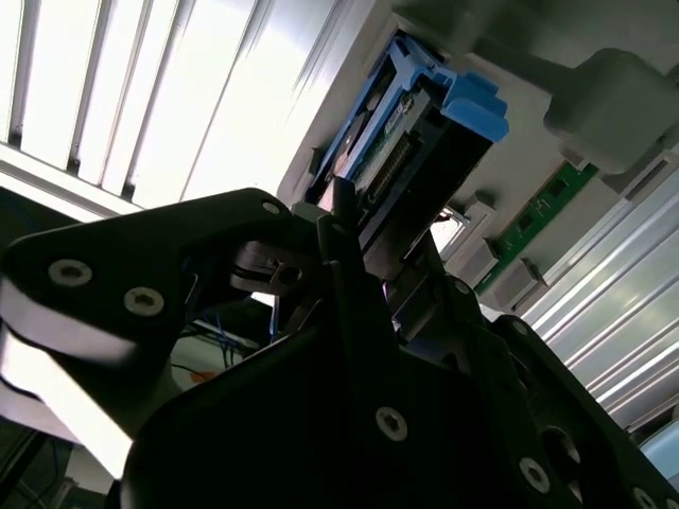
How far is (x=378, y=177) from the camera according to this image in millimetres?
140

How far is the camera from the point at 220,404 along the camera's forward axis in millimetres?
64

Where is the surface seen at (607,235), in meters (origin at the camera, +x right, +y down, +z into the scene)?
(0.197, -0.012, 0.305)

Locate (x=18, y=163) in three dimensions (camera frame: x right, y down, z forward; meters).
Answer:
(-0.229, -0.063, 0.297)

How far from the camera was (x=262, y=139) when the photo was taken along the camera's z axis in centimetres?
27.9

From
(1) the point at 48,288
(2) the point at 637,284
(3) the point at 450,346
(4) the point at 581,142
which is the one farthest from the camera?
(2) the point at 637,284

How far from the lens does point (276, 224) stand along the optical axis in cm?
10.7

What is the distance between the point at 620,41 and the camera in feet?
0.770

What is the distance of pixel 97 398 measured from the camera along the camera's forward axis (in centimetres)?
6.4

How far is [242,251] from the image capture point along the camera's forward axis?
104 millimetres

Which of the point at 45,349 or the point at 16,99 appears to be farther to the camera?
the point at 16,99

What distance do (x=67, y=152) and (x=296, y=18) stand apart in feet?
0.605

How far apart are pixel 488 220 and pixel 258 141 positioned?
163mm

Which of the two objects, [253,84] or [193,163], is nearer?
[253,84]

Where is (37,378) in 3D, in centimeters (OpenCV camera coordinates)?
(-5.0, 2.1, 6.9)

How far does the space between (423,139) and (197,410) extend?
9.7cm

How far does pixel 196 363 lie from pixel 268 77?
132.8cm

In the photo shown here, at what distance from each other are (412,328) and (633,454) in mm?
59

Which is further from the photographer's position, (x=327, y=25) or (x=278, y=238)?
(x=327, y=25)

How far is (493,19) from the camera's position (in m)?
0.230

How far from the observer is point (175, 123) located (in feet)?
0.905

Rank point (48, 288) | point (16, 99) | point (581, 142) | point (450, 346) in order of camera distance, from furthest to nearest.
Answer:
point (16, 99), point (581, 142), point (450, 346), point (48, 288)

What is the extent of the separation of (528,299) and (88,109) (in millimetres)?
330
